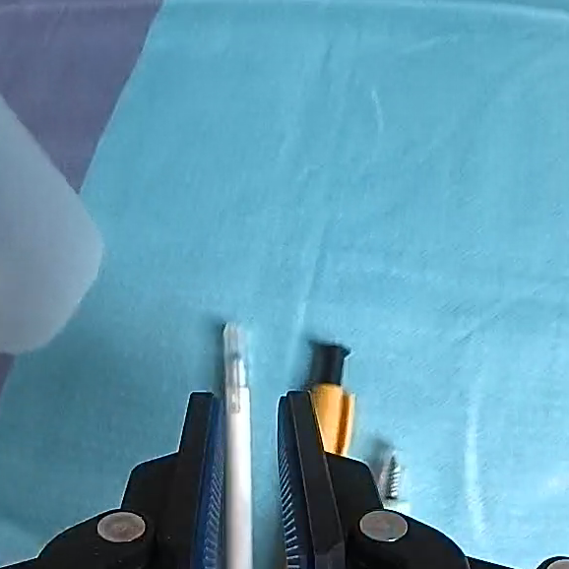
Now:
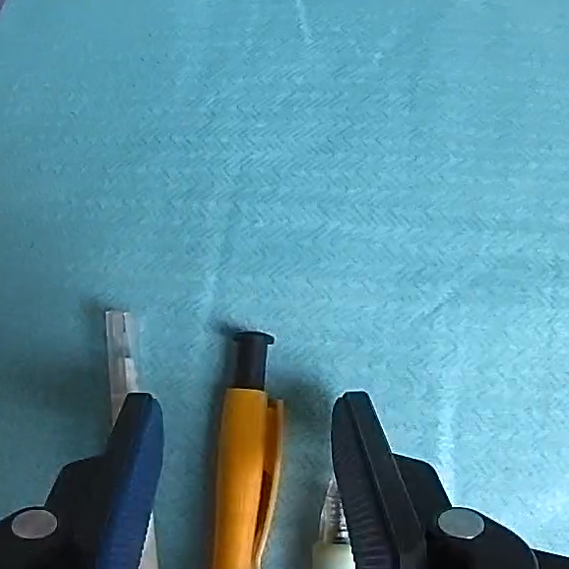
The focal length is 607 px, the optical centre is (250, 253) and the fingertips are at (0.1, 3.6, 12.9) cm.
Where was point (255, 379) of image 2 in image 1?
[335, 379]
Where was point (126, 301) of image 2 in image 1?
[238, 318]
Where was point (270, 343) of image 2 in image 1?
[346, 354]
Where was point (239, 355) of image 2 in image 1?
[323, 362]
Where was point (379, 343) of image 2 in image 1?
[425, 358]
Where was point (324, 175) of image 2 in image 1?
[389, 233]
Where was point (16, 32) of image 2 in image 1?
[142, 101]
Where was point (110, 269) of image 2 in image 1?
[225, 294]
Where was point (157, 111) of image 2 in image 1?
[261, 176]
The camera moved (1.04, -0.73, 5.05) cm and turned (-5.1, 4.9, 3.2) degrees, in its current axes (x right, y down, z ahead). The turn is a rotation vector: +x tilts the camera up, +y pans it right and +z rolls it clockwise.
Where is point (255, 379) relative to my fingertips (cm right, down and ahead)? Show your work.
Same point in image 1: (335, 379)
Lens distortion: small
With the camera's turn undone = (335, 379) rotated by (5.1, -4.9, -3.2) degrees = (287, 319)
Parallax in y = 319 - 379 = -60 px
Pixels from centre = 319 - 253 = 66 px
Depth = (focal length * move down - pixels from centre * move ahead) / parallax = (607 * (-0.73) - 66 * 5.05) / (-60) = (-443.11 - 333.3) / (-60) = -776.41 / (-60) = 12.9 cm
Right of the camera = (x - centre x) * depth / focal length = (255 - 250) * 12.9 / 607 = 0.1 cm
Down from the camera = (y - centre y) * depth / focal length = (379 - 253) * 12.9 / 607 = 2.7 cm
From the fingertips = (right, down, depth) - fingertips = (0.1, 2.7, 12.9) - (0.1, 3.6, 12.9) = (0.0, -0.9, 0.0) cm
Between the fingers? yes
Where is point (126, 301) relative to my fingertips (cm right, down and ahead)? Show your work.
Same point in image 1: (238, 318)
Lens distortion: small
With the camera's turn undone = (238, 318) rotated by (5.1, -4.9, -3.2) degrees = (188, 266)
Parallax in x = 188 - 126 = 62 px
Pixels from centre = 188 - 250 = -62 px
Depth = (focal length * move right - pixels from centre * move ahead) / parallax = (607 * 1.04 - (-62) * 5.05) / 62 = (631.28 - (-313.1)) / 62 = 944.38 / 62 = 15.2 cm
Right of the camera = (x - centre x) * depth / focal length = (126 - 250) * 15.2 / 607 = -3.1 cm
Down from the camera = (y - centre y) * depth / focal length = (301 - 253) * 15.2 / 607 = 1.2 cm
From the fingertips = (right, down, depth) - fingertips = (-3.1, 1.2, 15.2) - (0.1, 3.6, 12.9) = (-3.2, -2.4, 2.3) cm
Between the fingers? no
